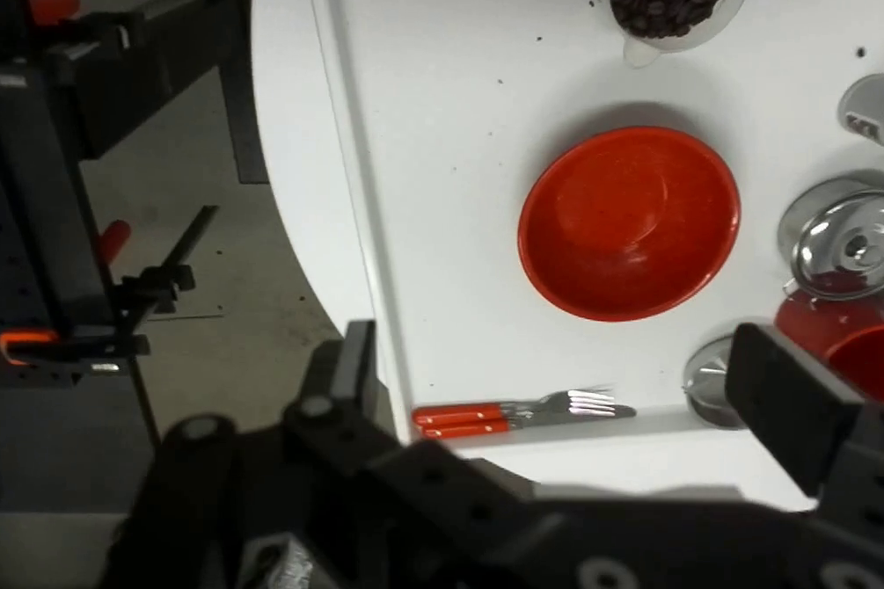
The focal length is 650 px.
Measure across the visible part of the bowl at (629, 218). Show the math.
Physical size ~ 16.3 cm
Edges: (520, 260), (736, 188)
Apparent size = sqrt((736 - 520)**2 + (260 - 188)**2) = 228 px
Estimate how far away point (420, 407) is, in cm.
65.3
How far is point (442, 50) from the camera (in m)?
0.477
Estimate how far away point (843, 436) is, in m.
0.120
